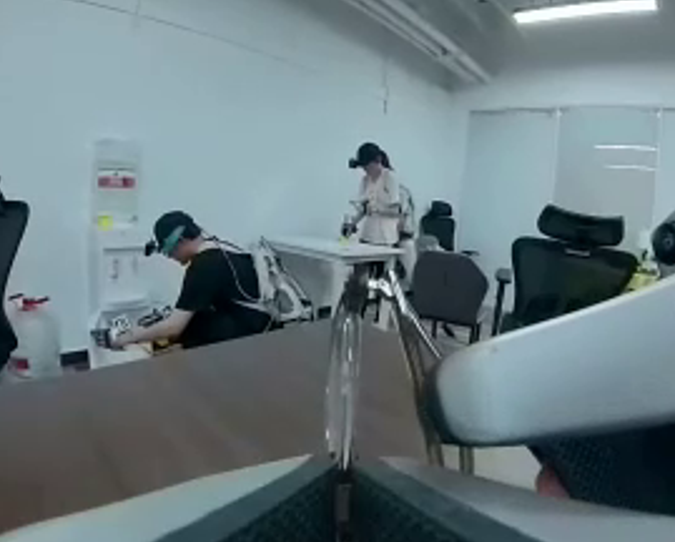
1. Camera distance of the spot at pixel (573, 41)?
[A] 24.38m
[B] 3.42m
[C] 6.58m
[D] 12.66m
B
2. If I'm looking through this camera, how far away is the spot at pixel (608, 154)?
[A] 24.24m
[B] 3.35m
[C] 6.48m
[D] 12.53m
B
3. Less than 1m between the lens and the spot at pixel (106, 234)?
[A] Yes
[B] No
B
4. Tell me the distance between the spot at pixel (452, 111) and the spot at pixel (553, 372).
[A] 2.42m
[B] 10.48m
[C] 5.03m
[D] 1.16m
C
